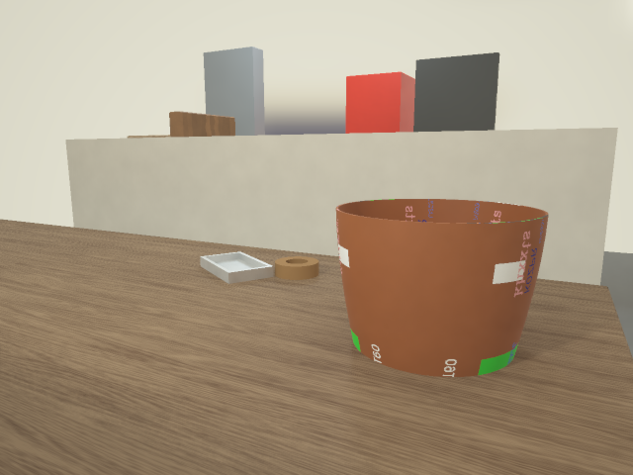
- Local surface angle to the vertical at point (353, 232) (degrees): 2
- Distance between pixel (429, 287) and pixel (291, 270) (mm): 321
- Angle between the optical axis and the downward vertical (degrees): 80
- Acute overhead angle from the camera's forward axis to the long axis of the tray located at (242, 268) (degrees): 32
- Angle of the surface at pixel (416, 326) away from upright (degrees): 9
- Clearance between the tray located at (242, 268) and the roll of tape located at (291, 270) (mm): 4
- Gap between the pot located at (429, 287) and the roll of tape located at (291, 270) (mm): 165
